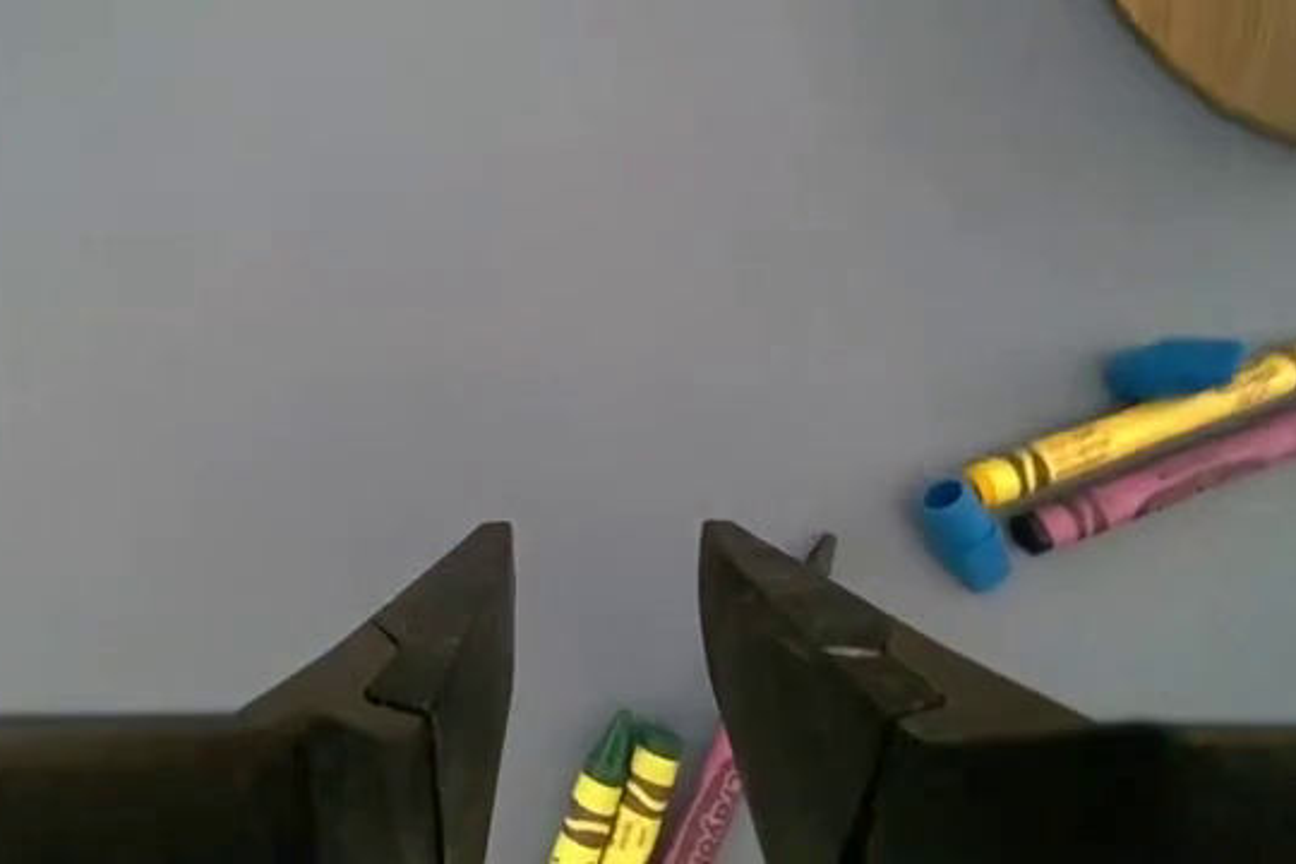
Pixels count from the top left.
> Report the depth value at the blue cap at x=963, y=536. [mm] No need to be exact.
approx. 145 mm
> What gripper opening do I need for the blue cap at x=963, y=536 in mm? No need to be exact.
approx. 13 mm
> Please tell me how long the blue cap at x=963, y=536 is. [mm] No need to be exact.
approx. 24 mm
